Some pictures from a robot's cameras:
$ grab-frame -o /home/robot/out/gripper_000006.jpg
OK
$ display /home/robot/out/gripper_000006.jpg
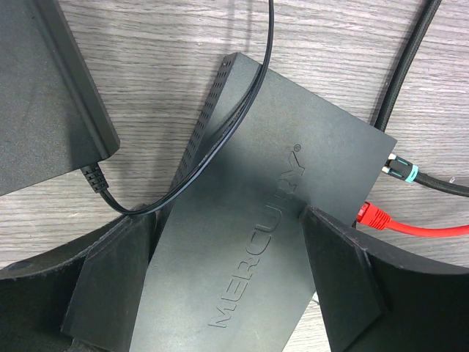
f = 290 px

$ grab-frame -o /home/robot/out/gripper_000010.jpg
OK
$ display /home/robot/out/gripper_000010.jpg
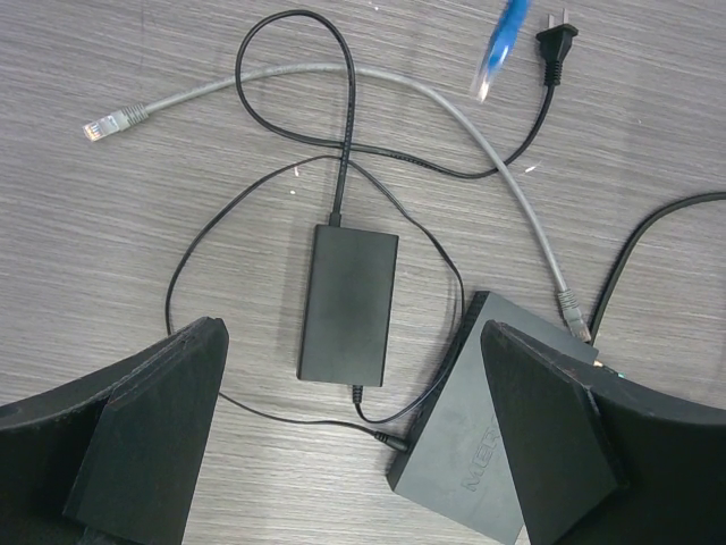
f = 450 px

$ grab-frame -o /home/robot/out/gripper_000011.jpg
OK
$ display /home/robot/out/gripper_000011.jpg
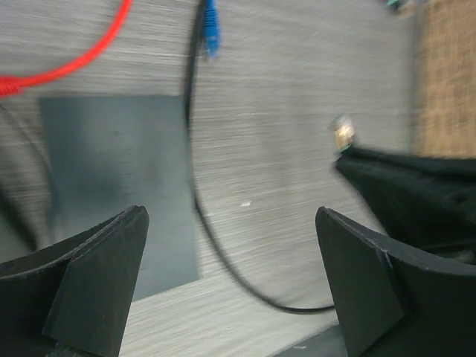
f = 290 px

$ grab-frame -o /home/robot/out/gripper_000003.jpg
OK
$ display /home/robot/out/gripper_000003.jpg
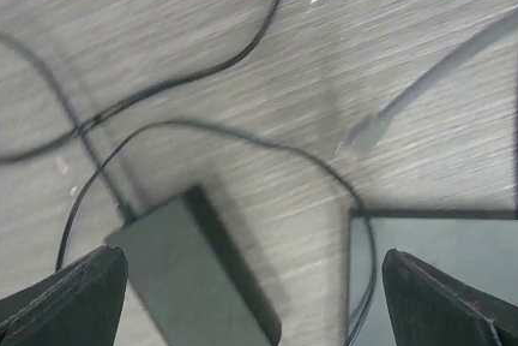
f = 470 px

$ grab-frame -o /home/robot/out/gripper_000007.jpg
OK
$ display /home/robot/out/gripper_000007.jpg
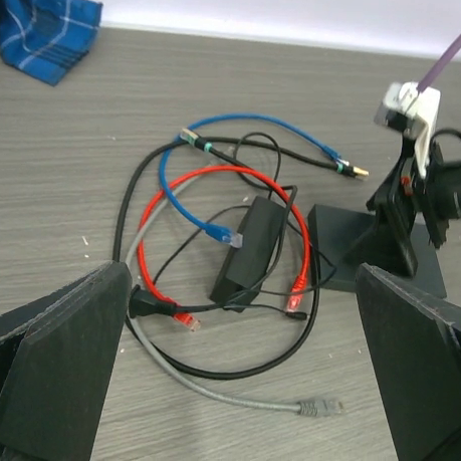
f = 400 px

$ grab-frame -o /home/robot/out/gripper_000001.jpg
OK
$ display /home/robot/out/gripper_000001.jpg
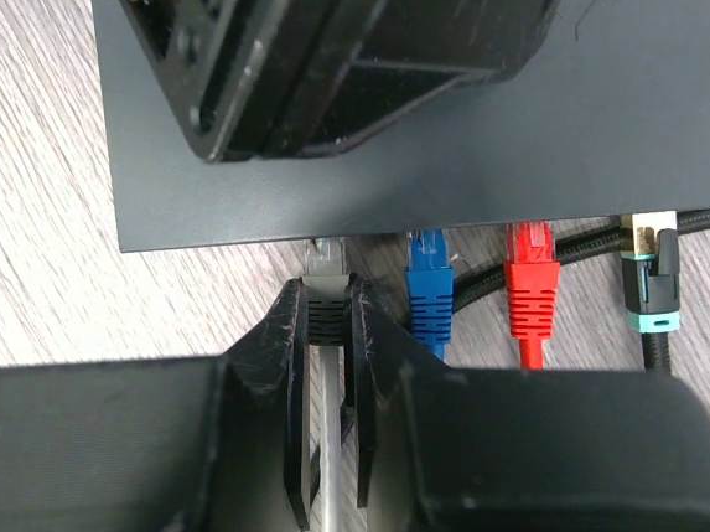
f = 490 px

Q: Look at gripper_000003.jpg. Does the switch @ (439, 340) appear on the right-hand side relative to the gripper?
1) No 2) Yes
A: 2
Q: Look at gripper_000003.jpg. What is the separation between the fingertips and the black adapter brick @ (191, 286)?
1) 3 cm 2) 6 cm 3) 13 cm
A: 3
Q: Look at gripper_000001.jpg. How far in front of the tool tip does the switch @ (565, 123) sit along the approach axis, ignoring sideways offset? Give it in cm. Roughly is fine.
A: 2 cm
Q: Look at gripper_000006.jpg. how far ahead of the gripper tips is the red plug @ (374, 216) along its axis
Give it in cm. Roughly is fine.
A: 1 cm
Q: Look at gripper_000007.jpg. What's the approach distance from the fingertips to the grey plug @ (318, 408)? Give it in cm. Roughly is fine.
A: 2 cm
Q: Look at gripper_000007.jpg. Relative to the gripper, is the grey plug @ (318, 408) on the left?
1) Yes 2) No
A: 2
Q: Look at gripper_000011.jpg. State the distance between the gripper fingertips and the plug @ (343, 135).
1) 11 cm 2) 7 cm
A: 1
